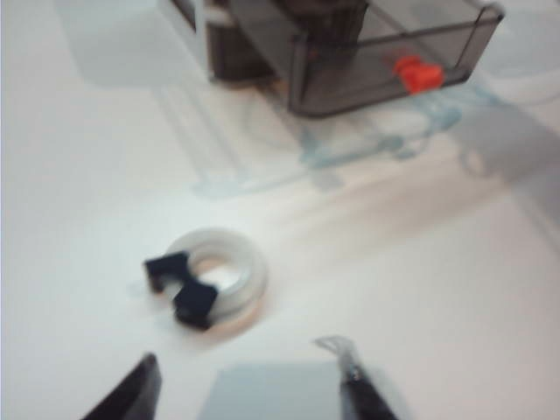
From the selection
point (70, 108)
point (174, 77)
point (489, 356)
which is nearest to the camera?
point (489, 356)

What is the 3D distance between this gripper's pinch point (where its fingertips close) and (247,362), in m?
0.084

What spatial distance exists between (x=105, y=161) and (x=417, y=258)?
19.5 cm

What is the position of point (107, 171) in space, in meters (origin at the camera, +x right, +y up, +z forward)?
(-0.109, 0.024, 0.241)

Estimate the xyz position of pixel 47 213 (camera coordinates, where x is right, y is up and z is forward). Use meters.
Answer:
(-0.130, -0.002, 0.217)

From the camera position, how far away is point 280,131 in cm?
28.2

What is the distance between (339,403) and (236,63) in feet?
0.758

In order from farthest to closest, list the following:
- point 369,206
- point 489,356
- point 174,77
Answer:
point 174,77 > point 369,206 > point 489,356

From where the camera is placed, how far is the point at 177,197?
0.233m

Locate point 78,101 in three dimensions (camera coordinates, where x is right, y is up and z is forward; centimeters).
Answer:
(-14.8, 7.8, 28.3)

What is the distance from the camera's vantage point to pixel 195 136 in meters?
0.270

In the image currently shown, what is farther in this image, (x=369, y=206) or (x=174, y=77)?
(x=174, y=77)

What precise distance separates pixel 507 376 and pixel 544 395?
1.7cm

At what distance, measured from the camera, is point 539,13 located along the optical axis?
1.538 feet

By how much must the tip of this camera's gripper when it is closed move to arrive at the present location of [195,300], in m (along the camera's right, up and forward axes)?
(-0.030, -0.001, 0.076)

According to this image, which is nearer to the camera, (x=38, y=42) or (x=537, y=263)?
(x=537, y=263)

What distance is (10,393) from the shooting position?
0.157m

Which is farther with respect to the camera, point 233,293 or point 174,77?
point 174,77

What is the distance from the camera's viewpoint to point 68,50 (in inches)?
12.79

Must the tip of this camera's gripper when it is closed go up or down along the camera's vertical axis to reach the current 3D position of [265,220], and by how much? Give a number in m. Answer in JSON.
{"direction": "up", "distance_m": 0.032}

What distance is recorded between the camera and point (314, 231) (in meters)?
0.225

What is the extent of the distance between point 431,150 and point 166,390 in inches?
8.92

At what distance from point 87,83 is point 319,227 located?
0.210 m

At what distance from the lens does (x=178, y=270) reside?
17.9 centimetres

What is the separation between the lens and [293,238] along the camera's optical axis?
0.221 metres

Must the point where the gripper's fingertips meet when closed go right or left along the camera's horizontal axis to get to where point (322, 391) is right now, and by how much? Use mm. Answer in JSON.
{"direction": "right", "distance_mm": 24}

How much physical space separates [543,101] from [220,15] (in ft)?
0.909
